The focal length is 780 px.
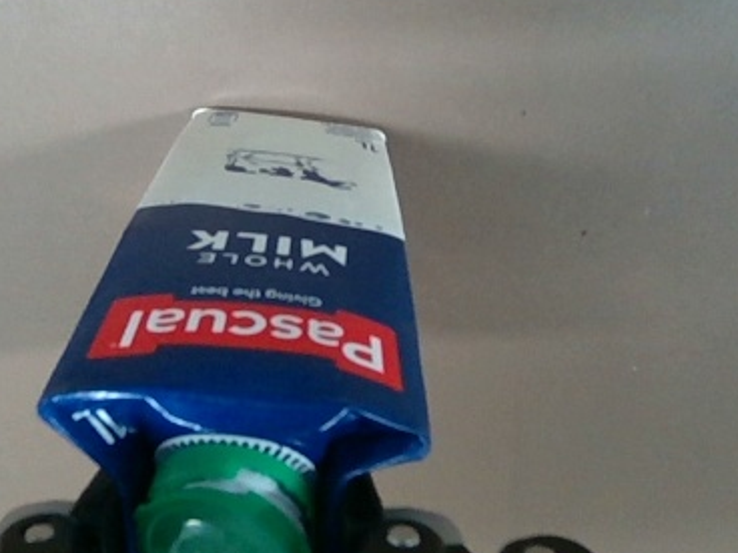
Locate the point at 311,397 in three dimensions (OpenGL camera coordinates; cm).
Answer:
(-0.9, -1.9, -12.7)

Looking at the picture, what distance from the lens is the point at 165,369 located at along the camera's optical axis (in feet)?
0.420

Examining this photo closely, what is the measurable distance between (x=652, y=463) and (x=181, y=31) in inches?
11.20

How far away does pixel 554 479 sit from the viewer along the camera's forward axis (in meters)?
0.379

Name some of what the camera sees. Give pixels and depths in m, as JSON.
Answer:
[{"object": "carton", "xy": [265, 269], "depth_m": 0.164}]

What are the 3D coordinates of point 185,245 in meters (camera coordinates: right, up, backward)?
(-0.041, 0.007, -0.170)

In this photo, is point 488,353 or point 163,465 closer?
point 163,465

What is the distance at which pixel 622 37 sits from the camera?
0.300 meters

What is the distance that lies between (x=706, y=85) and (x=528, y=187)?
0.078 meters

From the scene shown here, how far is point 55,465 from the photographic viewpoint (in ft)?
1.167

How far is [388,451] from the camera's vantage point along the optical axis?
0.129 m

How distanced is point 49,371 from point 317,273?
219 mm

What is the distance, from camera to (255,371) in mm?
130

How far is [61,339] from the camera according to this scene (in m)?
0.331

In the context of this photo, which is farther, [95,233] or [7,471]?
[7,471]

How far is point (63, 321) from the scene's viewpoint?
0.327 meters

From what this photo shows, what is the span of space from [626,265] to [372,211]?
171mm

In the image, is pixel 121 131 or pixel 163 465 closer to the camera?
pixel 163 465
